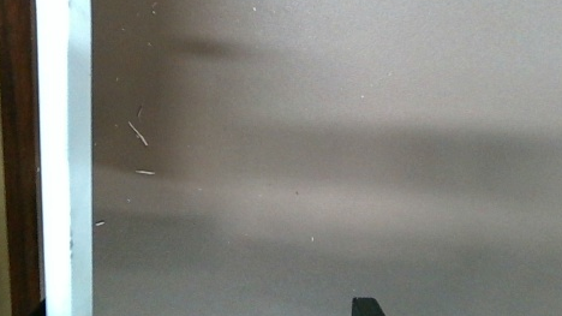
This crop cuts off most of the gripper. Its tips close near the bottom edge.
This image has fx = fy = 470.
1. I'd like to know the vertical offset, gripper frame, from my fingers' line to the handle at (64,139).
Just 65 mm up.
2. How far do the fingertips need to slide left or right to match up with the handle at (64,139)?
My estimate is 32 mm left.
